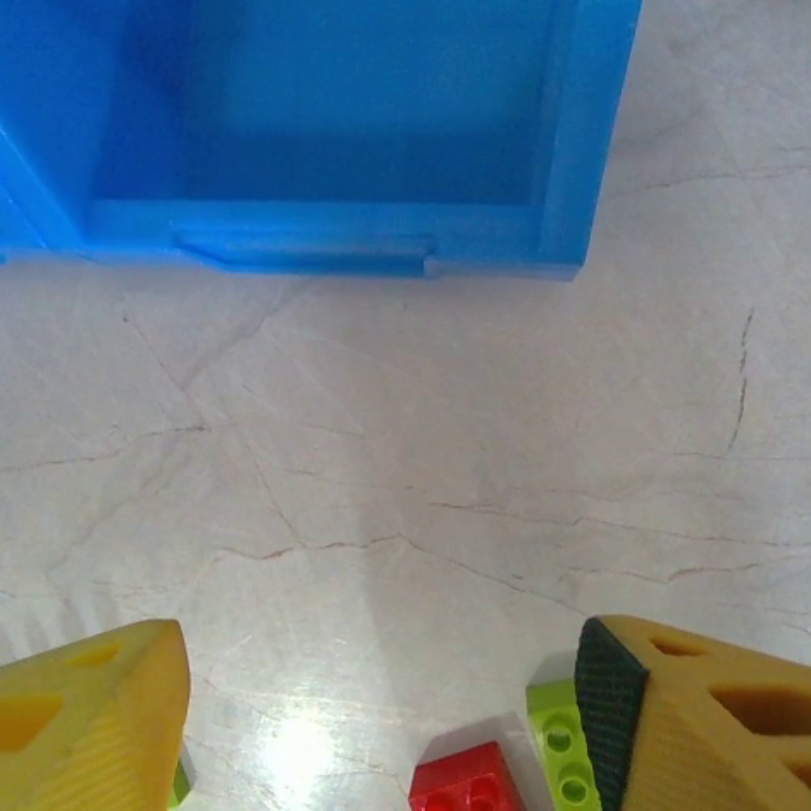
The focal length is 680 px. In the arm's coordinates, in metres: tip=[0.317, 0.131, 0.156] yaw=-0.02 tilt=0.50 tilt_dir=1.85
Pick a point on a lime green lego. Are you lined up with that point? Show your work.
Lime green lego: pixel (550, 703)
Going straight down, the gripper lands at: (448, 509)
Offset right in the image: about 0.032 m
Offset up in the image: about -0.060 m
Image right, in the arm's axes = (cos(yaw), sin(yaw)) = (cos(-0.02), sin(-0.02)) = (1.000, -0.020)
Image up, in the arm's axes = (-sin(yaw), cos(yaw)) = (0.020, 1.000)
Move = offset right * image right + offset up * image up = 0.032 * (1.000, -0.020) + (-0.060) * (0.020, 1.000) = (0.031, -0.061) m
Target = tip + move = (0.317, 0.131) + (0.031, -0.061) = (0.348, 0.070) m
Distance to move = sqrt(0.031^2 + (-0.061)^2) = 0.068 m
Lined up (within 0.02 m)? 0.068 >= 0.02, so no
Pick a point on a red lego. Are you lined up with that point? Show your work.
Red lego: pixel (470, 780)
Going straight down, the gripper lands at: (448, 509)
Offset right in the image: about 0.007 m
Offset up in the image: about -0.086 m
Image right, in the arm's axes = (cos(yaw), sin(yaw)) = (cos(-0.02), sin(-0.02)) = (1.000, -0.020)
Image up, in the arm's axes = (-sin(yaw), cos(yaw)) = (0.020, 1.000)
Move = offset right * image right + offset up * image up = 0.007 * (1.000, -0.020) + (-0.086) * (0.020, 1.000) = (0.005, -0.086) m
Target = tip + move = (0.317, 0.131) + (0.005, -0.086) = (0.322, 0.045) m
Distance to move = sqrt(0.005^2 + (-0.086)^2) = 0.086 m
Lined up (within 0.02 m)? 0.086 >= 0.02, so no
